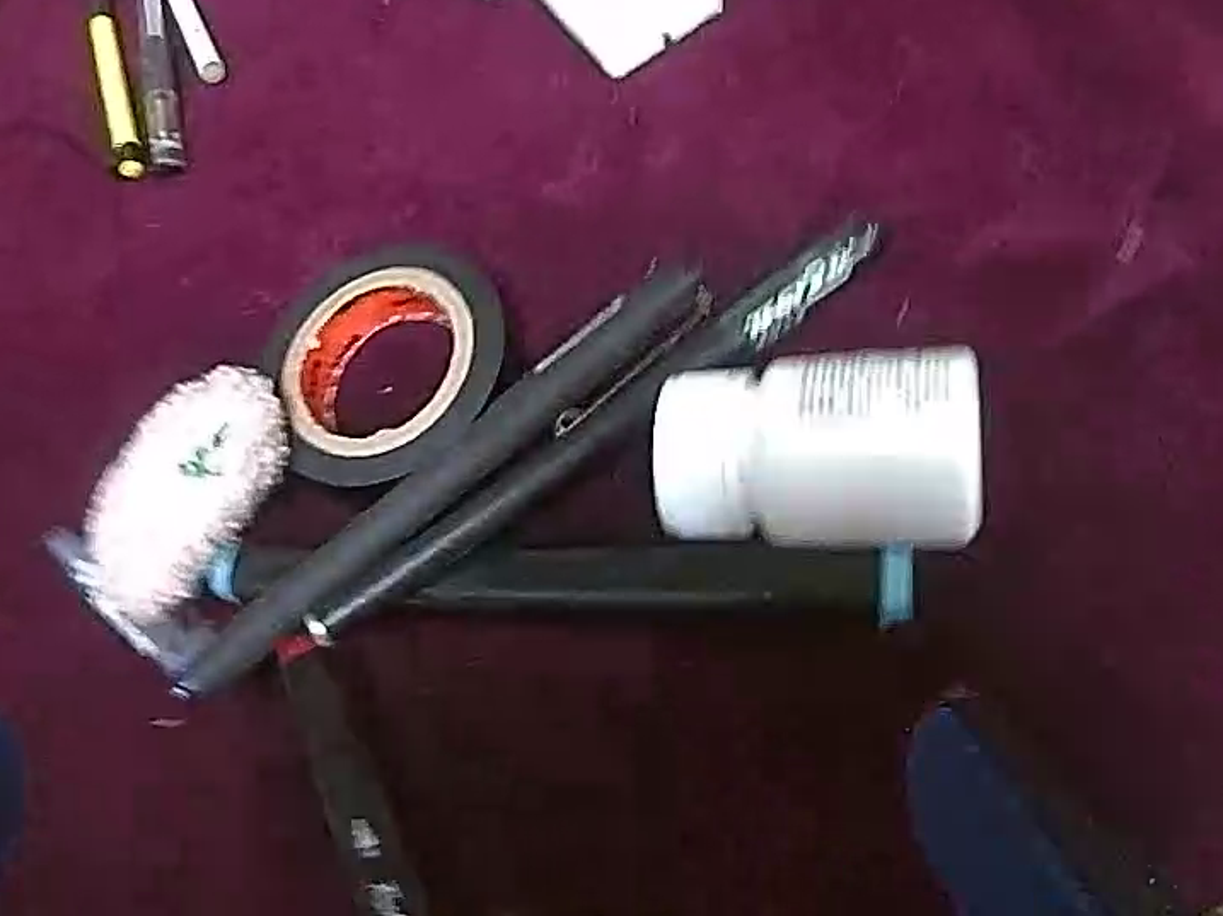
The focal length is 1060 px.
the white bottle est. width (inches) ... 1.4
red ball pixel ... not in frame
